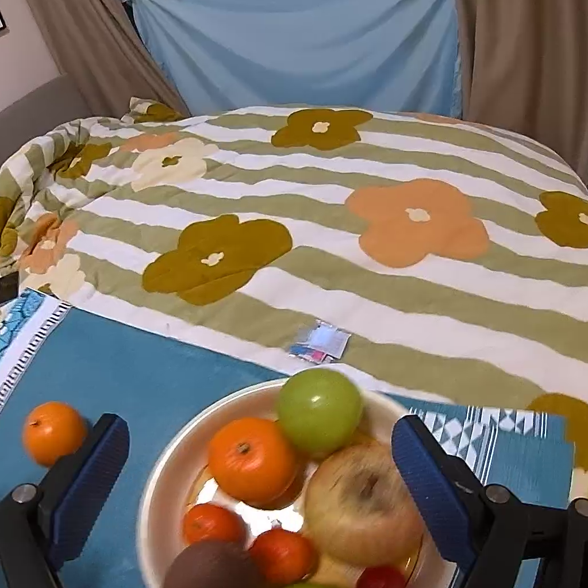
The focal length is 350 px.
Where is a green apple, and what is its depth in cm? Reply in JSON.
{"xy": [319, 407], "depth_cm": 18.7}
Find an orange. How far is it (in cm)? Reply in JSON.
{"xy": [252, 461], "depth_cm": 19.3}
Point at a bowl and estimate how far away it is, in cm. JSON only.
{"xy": [165, 498], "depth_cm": 21.2}
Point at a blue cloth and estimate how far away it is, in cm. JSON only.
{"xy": [360, 30], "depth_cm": 88.8}
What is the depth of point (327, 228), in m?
0.635
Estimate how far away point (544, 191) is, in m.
0.578
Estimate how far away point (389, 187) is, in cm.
67.0
